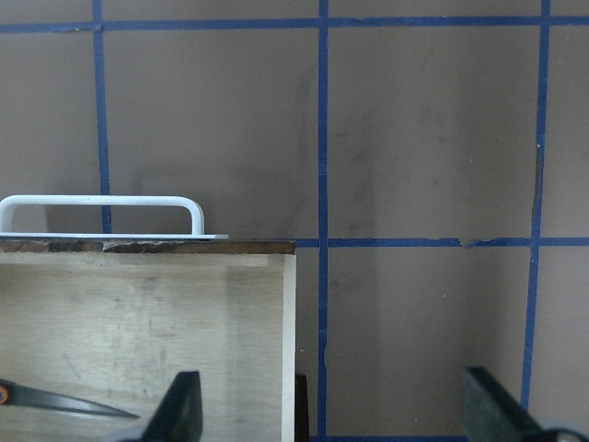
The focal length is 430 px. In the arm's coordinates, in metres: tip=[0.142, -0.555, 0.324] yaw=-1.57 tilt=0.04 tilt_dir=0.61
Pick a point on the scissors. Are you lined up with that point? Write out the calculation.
Scissors: at (13, 393)
Spot straight below the gripper: (314, 254)
Gap right in the image ≈ -0.270 m
Gap up in the image ≈ -0.104 m
Image right, in the arm's axes = (cos(yaw), sin(yaw)) = (cos(-1.57), sin(-1.57)) = (0.001, -1.000)
Image up, in the arm's axes = (-sin(yaw), cos(yaw)) = (1.000, 0.001)
Move = gap right * image right + gap up * image up = -0.270 * (0.001, -1.000) + (-0.104) * (1.000, 0.001) = (-0.104, 0.270) m
Goal = tip + move = (0.142, -0.555) + (-0.104, 0.270) = (0.038, -0.285) m
Length of the move = sqrt((-0.104)^2 + 0.270^2) = 0.289 m
Lined up (within 0.02 m)? 0.289 >= 0.02, so no
